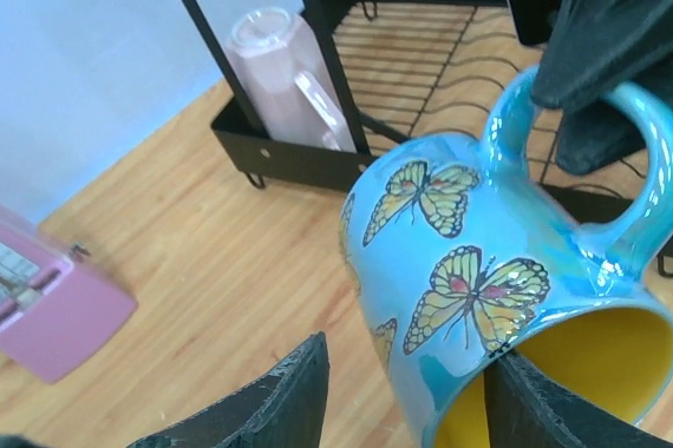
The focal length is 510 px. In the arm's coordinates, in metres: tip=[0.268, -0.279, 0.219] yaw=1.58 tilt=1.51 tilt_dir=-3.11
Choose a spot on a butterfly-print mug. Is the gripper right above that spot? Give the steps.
Butterfly-print mug: at (488, 277)
Where the gripper would land: (407, 347)
Offset right in the picture ~ 0.026 m
Offset up in the picture ~ 0.010 m
Picture right, in the arm's axes = (cos(yaw), sin(yaw)) = (cos(1.58), sin(1.58)) = (-0.009, 1.000)
Picture up, in the arm's axes = (-sin(yaw), cos(yaw)) = (-1.000, -0.009)
Move = offset right * picture right + offset up * picture up = 0.026 * (-0.009, 1.000) + 0.010 * (-1.000, -0.009) = (-0.010, 0.026) m
New position = tip + move = (0.268, -0.279) + (-0.010, 0.026) = (0.258, -0.253) m
Distance to move = sqrt((-0.010)**2 + 0.026**2) = 0.028 m
Lined up (within 0.02 m)? 0.028 >= 0.02, so no
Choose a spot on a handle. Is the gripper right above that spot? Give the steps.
Handle: at (320, 100)
Where the gripper would land: (407, 347)
Offset right in the picture ~ -0.091 m
Offset up in the picture ~ 0.269 m
Picture right, in the arm's axes = (cos(yaw), sin(yaw)) = (cos(1.58), sin(1.58)) = (-0.009, 1.000)
Picture up, in the arm's axes = (-sin(yaw), cos(yaw)) = (-1.000, -0.009)
Move = offset right * picture right + offset up * picture up = -0.091 * (-0.009, 1.000) + 0.269 * (-1.000, -0.009) = (-0.268, -0.093) m
New position = tip + move = (0.268, -0.279) + (-0.268, -0.093) = (0.000, -0.372) m
Distance to move = sqrt((-0.268)**2 + (-0.093)**2) = 0.284 m
Lined up (within 0.02 m)? 0.284 >= 0.02, so no
